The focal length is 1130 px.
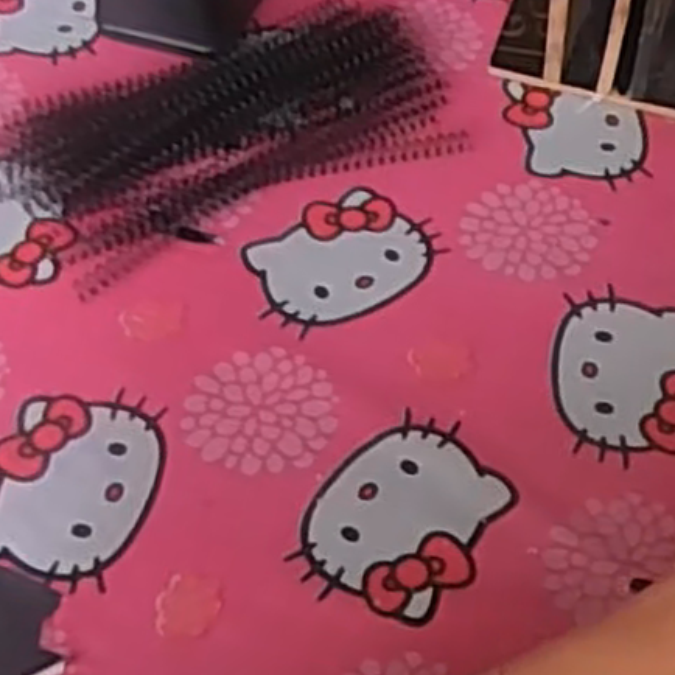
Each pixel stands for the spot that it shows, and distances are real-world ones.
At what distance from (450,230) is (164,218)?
14.4 centimetres

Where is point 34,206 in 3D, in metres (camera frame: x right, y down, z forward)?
(-0.151, -0.067, 0.586)

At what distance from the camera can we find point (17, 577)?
0.48 meters

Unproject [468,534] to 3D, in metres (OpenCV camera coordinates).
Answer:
(0.056, 0.082, 0.479)

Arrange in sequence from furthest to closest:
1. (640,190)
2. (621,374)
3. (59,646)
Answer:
(640,190), (621,374), (59,646)

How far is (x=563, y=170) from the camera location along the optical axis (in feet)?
1.92

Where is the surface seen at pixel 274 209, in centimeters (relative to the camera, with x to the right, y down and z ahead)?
(-3.2, -6.6, 58.1)

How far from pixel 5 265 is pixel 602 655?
14.55 inches

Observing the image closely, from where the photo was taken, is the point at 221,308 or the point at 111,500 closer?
the point at 111,500

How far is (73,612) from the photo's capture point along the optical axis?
0.47 m

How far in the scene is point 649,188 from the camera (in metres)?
0.58

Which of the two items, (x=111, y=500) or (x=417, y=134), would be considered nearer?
(x=111, y=500)

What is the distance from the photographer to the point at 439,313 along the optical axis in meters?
0.54

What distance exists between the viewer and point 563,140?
596mm

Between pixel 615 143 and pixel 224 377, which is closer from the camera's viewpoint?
pixel 224 377

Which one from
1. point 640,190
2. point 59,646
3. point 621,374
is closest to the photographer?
point 59,646

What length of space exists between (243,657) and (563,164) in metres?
0.29

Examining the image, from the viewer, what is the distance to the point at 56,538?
1.610 feet

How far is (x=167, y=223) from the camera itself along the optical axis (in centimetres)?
57.5

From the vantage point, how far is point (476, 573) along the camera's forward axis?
46.9 cm

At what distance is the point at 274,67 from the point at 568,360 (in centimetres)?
23.4

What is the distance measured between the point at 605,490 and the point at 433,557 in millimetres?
80

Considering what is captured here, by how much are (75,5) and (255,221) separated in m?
0.21
